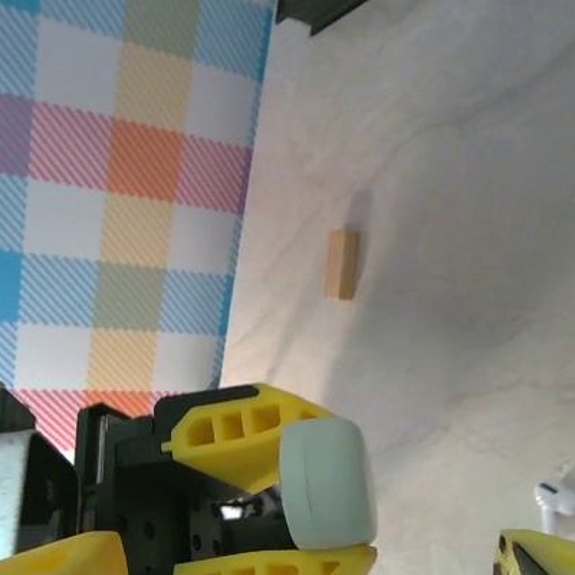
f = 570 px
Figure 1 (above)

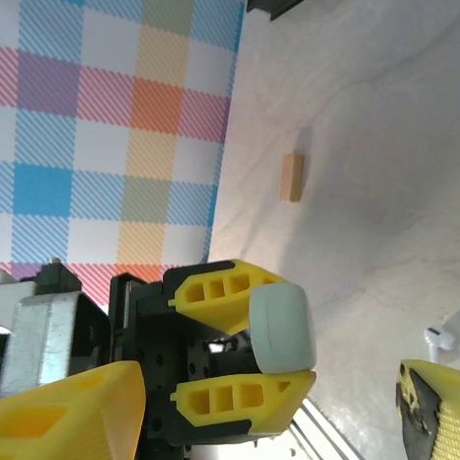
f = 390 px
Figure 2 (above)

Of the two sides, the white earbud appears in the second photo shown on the right.
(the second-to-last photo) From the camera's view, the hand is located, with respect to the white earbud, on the left.
